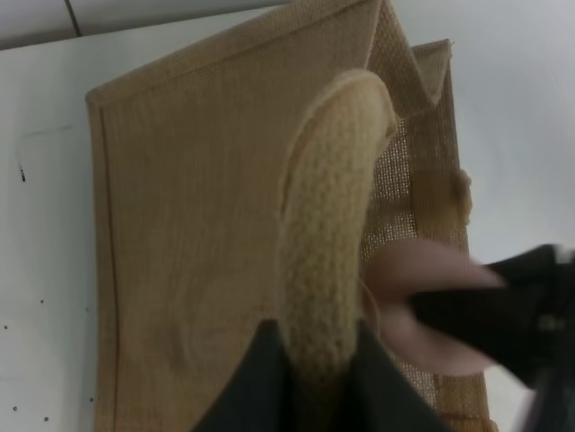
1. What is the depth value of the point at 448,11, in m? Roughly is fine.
approximately 0.43 m
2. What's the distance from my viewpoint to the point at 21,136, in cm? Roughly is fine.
approximately 44 cm
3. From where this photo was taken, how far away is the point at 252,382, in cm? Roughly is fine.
approximately 9 cm
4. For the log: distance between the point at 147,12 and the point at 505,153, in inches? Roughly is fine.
approximately 11 in
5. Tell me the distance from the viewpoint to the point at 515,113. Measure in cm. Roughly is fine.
approximately 42 cm
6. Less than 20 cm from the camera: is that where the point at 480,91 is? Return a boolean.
false
